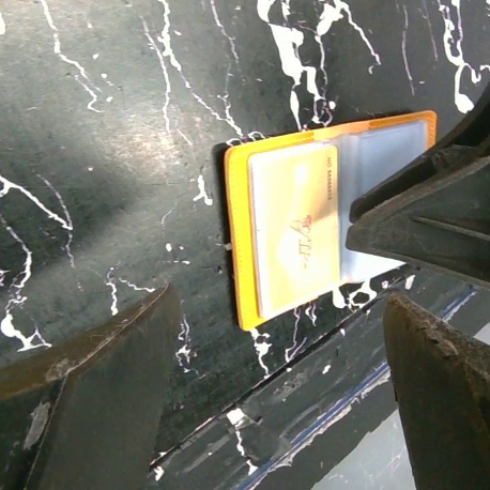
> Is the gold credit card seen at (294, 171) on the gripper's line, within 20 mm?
no
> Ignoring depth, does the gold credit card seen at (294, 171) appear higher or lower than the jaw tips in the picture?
higher
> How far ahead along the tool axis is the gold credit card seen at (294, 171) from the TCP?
102 mm
